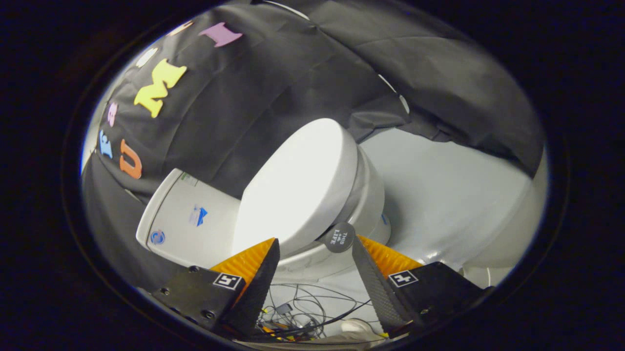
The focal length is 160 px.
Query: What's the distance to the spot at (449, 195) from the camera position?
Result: About 38.3 centimeters
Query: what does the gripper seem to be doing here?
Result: it seems to be reaching for the toilet, maybe to lift the lid or take the round grey tag.
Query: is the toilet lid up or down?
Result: down
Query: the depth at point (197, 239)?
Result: About 32.1 centimeters
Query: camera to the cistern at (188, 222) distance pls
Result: About 33.6 centimeters
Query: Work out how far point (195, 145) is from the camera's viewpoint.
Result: About 75.3 centimeters
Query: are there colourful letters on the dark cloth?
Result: yes, there are several
